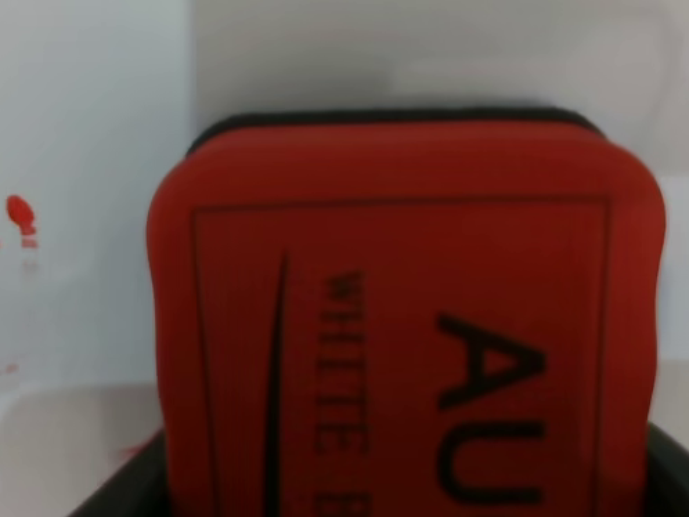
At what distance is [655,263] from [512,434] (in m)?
0.023

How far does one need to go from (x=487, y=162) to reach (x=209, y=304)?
0.101ft

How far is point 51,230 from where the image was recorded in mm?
107

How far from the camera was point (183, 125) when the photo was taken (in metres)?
0.103

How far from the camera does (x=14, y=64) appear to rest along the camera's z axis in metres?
0.100

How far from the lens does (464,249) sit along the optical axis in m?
0.082

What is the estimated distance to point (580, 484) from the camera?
8.8cm

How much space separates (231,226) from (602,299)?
3.7 centimetres

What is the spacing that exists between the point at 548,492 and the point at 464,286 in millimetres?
24

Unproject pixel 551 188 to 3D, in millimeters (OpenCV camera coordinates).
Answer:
(20, -7, 81)

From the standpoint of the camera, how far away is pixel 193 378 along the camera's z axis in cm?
8.7

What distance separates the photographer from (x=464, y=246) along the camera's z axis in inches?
3.24

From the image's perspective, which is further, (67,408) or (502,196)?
(67,408)

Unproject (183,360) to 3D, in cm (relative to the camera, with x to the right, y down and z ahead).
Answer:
(-1.6, 1.0, 8.6)

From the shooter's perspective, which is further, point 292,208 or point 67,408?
point 67,408

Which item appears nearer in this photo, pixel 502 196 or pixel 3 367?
pixel 502 196

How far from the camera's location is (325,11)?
9.8 centimetres

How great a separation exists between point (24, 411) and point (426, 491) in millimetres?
58

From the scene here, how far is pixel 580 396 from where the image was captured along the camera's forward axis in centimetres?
8.6

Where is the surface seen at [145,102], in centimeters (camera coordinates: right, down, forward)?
(-2.4, -1.9, 10.2)
